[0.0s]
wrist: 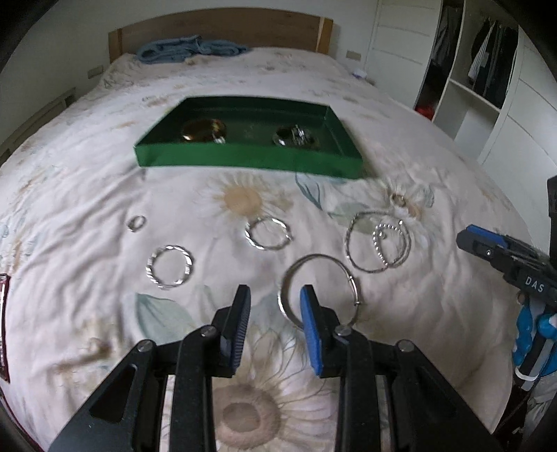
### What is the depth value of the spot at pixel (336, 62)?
1149 millimetres from the camera.

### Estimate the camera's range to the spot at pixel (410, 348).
Around 62 millimetres.

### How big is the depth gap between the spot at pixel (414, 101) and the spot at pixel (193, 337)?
Estimated 1111 millimetres.

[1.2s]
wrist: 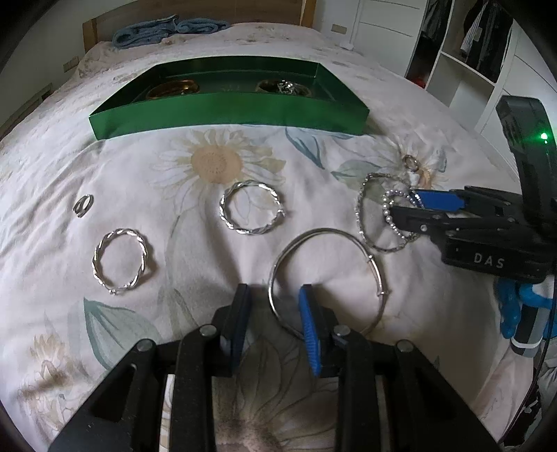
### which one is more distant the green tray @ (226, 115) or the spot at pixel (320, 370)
The green tray @ (226, 115) is further away.

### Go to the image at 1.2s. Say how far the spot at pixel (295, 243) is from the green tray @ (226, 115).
Somewhere around 139 millimetres.

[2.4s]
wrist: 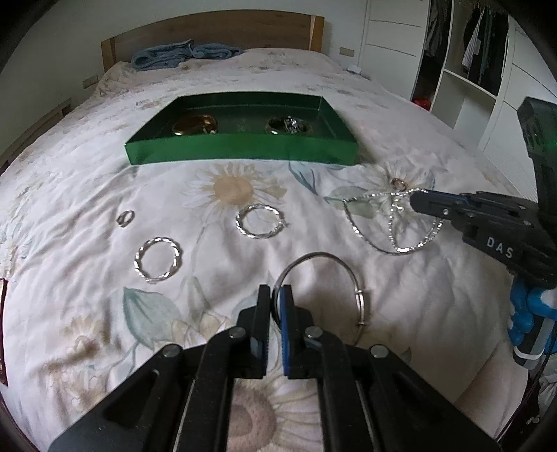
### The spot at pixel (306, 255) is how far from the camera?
It's about 160 millimetres away.

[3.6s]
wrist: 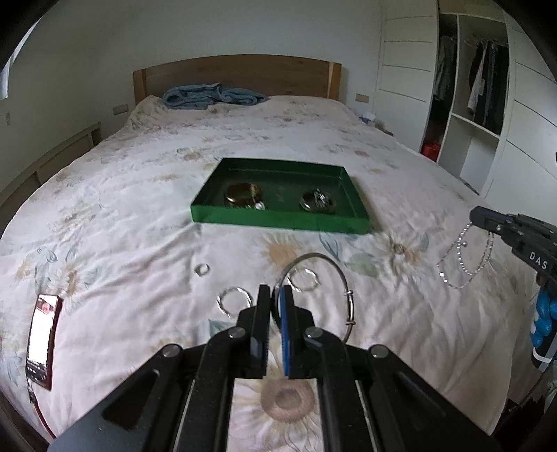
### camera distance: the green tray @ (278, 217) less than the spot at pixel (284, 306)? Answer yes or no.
no

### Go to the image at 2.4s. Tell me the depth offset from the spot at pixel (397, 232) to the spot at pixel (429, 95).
That's about 950 millimetres.

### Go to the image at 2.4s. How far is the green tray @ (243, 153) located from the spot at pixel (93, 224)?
Close to 188 millimetres.

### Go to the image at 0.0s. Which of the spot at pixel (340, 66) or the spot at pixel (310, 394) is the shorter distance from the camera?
The spot at pixel (310, 394) sits closer.

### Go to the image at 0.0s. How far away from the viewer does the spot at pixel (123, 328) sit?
The spot at pixel (123, 328) sits about 124 millimetres away.

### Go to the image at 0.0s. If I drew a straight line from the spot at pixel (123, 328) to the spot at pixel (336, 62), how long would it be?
That's roughly 1780 millimetres.

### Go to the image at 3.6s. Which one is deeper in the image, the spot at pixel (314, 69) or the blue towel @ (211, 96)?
Looks like the spot at pixel (314, 69).

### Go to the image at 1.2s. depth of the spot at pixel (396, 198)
The camera is 147 millimetres from the spot at pixel (396, 198).

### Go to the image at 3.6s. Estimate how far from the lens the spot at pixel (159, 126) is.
I'd estimate 1053 millimetres.

